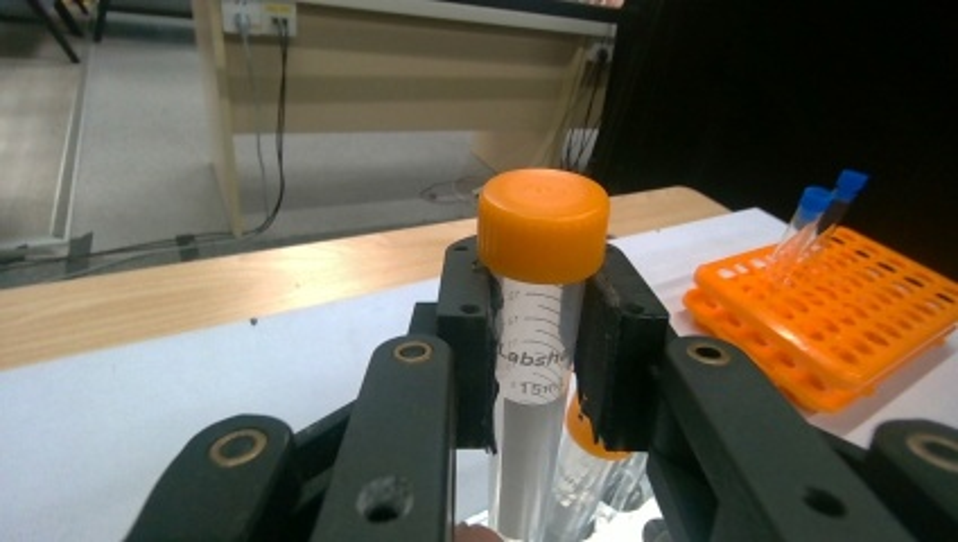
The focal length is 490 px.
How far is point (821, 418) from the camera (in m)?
0.33
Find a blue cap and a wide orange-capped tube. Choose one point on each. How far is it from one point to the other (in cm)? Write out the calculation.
Blue cap: pixel (852, 179), depth ≈ 35.1 cm
Wide orange-capped tube: pixel (543, 206), depth ≈ 8.7 cm
Gap in the image plane ≈ 26.5 cm
Depth gap = 35.1 − 8.7 = 26.4 cm
Straight-line distance = √(gap in the image plane² + depth gap²) = √(26.5² + 26.4²) = 37.4 cm
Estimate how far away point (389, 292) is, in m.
0.35
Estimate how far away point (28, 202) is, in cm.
150.3
